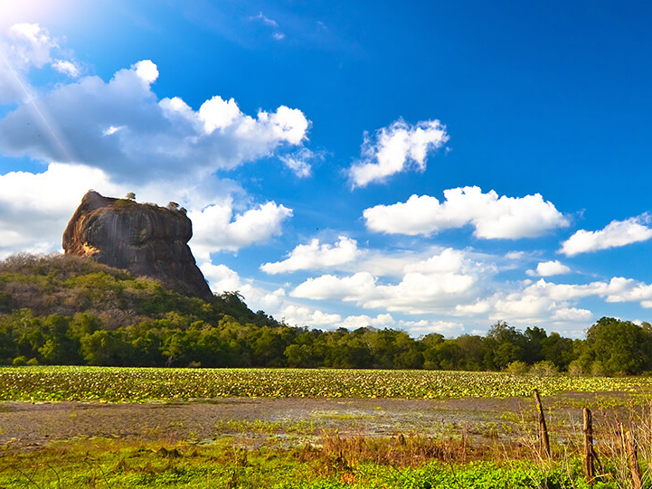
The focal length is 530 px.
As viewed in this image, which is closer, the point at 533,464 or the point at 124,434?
the point at 533,464

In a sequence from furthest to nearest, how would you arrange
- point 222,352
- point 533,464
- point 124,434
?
point 222,352
point 124,434
point 533,464

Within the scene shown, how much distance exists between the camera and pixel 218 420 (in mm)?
17345

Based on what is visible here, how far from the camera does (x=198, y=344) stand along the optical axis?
6086 centimetres

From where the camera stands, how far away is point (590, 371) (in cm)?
5864

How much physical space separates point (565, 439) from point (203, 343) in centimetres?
5156

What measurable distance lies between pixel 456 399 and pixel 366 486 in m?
19.7

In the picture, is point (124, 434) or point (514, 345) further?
point (514, 345)

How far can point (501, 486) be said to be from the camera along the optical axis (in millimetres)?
8088

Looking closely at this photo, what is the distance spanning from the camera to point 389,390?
1183 inches

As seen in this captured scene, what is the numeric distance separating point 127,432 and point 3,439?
116 inches

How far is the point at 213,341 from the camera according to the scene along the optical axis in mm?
62400

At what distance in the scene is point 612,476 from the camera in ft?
28.4

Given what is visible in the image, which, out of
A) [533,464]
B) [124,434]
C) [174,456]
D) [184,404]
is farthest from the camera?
[184,404]

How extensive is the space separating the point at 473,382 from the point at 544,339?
42.6 m

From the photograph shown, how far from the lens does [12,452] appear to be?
11.7 m

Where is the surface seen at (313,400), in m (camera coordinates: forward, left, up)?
(24.85, 0.58, -7.31)

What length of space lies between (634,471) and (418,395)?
72.0 feet

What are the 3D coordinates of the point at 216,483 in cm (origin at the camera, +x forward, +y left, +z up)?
(922, 188, -412)

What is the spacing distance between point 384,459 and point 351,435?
3479 mm

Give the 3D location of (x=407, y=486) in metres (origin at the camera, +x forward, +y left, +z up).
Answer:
(8.29, -1.27, -3.78)

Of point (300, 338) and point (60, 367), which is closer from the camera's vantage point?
point (60, 367)

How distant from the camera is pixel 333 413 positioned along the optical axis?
20.1 metres
